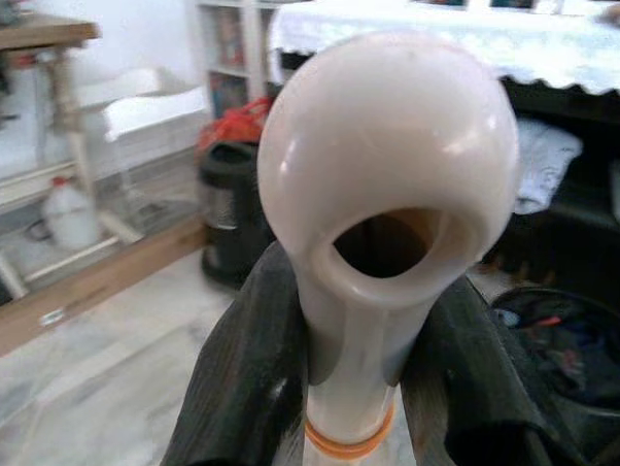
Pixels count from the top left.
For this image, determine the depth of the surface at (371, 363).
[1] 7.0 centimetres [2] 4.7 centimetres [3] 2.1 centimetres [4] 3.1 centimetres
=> 1
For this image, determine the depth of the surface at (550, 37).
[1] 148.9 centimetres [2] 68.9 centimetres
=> 2
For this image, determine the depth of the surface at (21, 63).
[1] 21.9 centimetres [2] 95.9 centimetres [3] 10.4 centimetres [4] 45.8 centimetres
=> 2
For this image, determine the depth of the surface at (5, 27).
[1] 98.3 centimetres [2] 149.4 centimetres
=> 1
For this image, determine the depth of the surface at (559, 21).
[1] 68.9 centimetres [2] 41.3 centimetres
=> 1
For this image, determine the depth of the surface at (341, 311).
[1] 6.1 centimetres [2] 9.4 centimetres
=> 1
